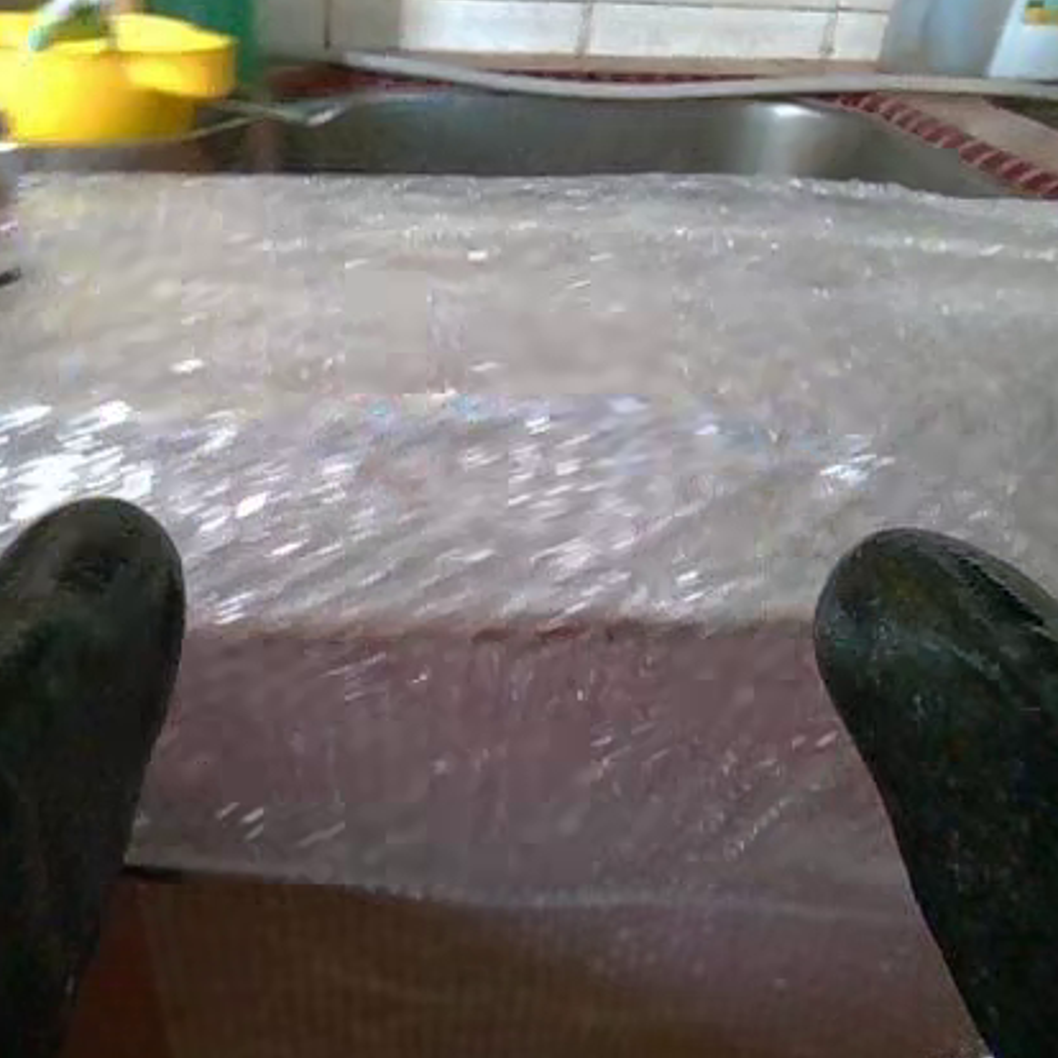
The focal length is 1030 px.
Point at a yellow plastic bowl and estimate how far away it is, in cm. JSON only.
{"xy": [83, 93], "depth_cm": 39.9}
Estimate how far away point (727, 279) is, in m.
0.328
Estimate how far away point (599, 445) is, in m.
0.271
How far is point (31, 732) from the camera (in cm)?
6.8
